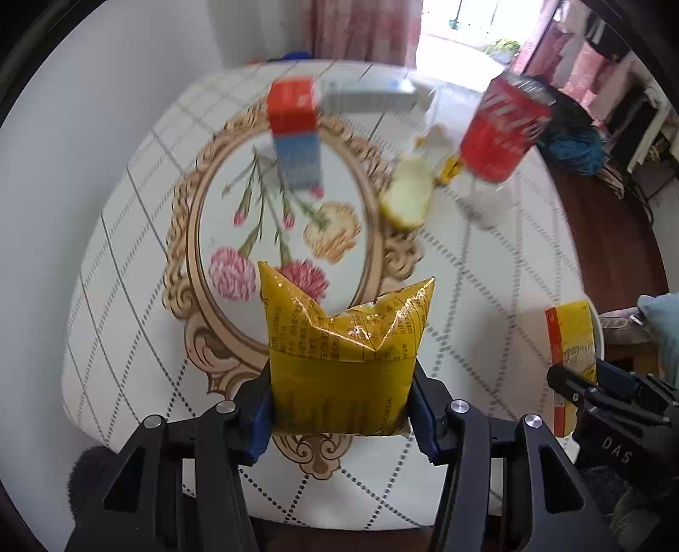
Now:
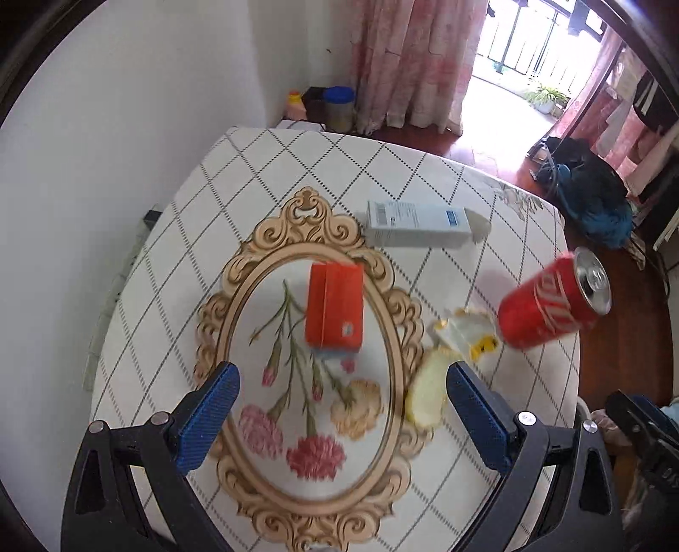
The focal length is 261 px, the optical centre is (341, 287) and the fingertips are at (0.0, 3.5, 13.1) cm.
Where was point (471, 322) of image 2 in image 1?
[432, 148]
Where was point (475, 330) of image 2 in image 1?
[438, 155]
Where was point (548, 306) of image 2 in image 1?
[496, 109]
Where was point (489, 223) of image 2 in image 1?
[434, 92]
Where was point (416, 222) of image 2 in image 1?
[365, 87]
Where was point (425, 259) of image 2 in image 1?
[380, 119]
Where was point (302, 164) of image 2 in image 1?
[265, 82]
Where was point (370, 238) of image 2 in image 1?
[327, 107]
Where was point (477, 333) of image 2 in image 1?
[441, 157]
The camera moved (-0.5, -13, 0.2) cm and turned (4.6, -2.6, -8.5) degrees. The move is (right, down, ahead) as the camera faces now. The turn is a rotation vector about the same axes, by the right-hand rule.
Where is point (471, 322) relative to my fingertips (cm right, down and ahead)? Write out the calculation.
In image 1: (432, 148)
Lens distortion: too large to triangulate
Depth ≈ 21.8 cm
Right of the camera ≈ 12.0 cm
Down from the camera ≈ 3.2 cm
Offset = (right, down, depth) − fingertips = (12.0, 3.2, 21.8) − (0.0, 3.5, 13.1) = (12.0, -0.3, 8.7) cm
Would closing now pinch that exact spot? no
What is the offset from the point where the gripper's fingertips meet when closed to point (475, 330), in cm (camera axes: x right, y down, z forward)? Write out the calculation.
In image 1: (438, 155)
Lens distortion: too large to triangulate
Depth ≈ 21.5 cm
Right of the camera ≈ 12.3 cm
Down from the camera ≈ 3.9 cm
Offset = (right, down, depth) − fingertips = (12.3, 3.9, 21.5) − (0.0, 3.5, 13.1) = (12.3, 0.4, 8.4) cm
Would closing now pinch that exact spot? no
